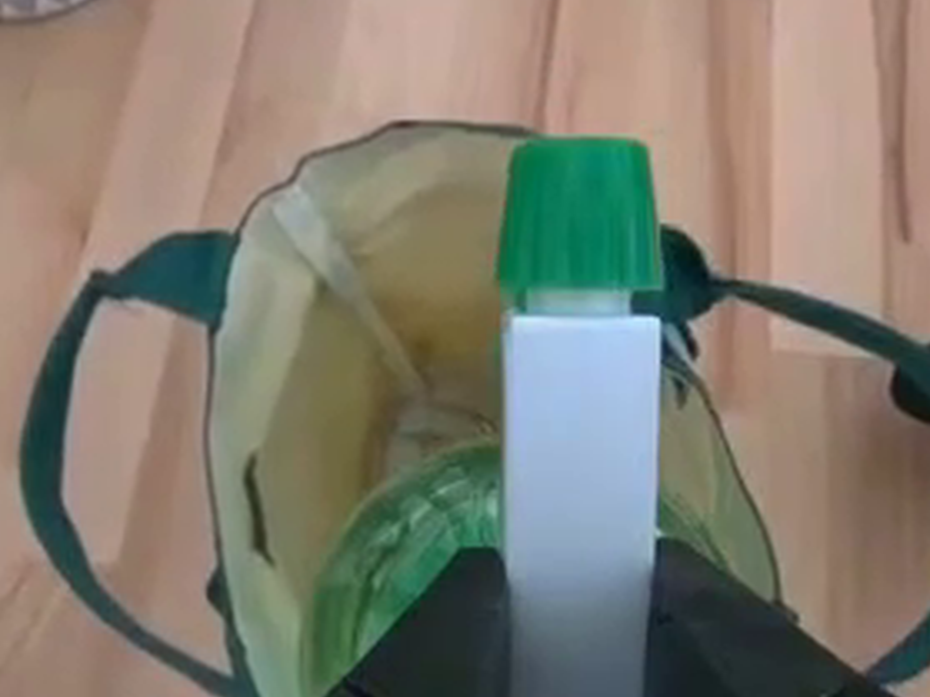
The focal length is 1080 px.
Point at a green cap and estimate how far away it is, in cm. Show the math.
Location: (581, 211)
Endpoints: (505, 215), (655, 215)
Size in the image = 655 - 505 = 150 px
True size ≈ 1.3 cm
Depth = focal length * true size / size in the image = 1080 * 1.3 / 150 = 9.4 cm
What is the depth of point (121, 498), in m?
0.402
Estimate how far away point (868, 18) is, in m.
0.461
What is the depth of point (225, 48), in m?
0.481
